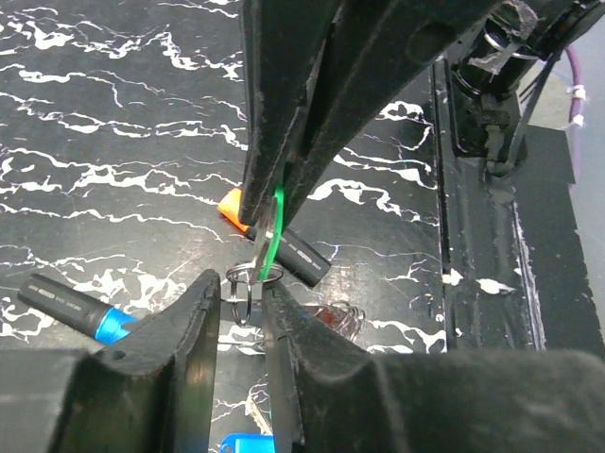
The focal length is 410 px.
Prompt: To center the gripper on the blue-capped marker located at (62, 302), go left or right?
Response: Left

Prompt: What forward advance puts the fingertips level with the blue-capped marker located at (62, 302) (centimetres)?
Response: 7.2cm

